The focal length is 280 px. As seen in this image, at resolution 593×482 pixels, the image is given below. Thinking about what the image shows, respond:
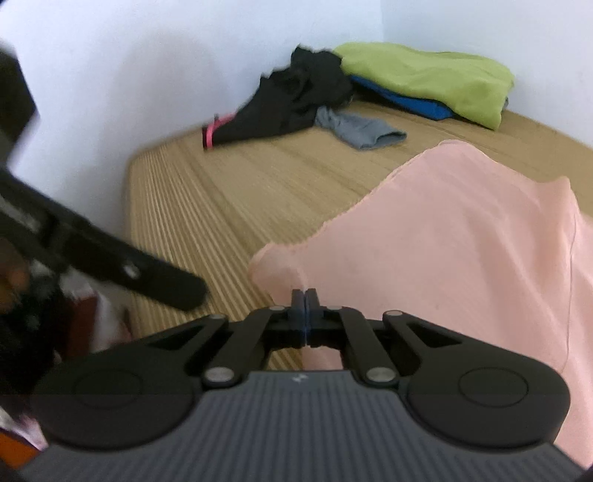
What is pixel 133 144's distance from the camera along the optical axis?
1.776ft

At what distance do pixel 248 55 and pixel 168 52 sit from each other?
0.202 meters

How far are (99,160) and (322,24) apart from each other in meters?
0.688

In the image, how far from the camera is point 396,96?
0.486 meters

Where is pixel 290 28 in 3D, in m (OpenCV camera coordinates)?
(-0.030, -0.596, 0.541)

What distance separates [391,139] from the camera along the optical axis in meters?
0.397

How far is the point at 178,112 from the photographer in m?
0.556

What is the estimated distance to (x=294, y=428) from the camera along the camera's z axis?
43mm

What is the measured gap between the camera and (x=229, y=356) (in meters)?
0.068

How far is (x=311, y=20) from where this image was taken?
54.3 cm

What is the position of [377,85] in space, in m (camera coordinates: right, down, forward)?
(0.164, -0.367, 0.499)

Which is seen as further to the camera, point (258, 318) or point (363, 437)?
point (258, 318)

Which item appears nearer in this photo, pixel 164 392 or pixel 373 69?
pixel 164 392

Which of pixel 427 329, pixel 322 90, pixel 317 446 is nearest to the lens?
pixel 317 446

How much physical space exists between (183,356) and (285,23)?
2.562 feet

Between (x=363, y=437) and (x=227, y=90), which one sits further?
(x=227, y=90)

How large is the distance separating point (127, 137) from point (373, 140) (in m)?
0.558

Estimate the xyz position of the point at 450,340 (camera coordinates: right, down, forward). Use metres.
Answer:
(0.046, 0.026, 0.073)

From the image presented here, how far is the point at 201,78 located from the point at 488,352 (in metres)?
0.721

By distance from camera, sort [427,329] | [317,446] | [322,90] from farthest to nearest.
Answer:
[322,90] → [427,329] → [317,446]

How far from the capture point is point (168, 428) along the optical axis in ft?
0.131

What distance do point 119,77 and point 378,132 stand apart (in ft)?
1.900

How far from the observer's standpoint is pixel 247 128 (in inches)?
17.78
